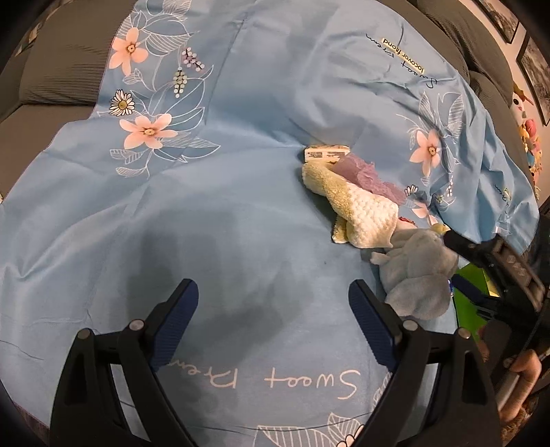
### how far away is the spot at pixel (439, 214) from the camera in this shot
Its depth is about 0.418 m.

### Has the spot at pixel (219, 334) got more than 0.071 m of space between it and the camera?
yes

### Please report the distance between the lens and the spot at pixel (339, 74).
0.269 m, roughly.

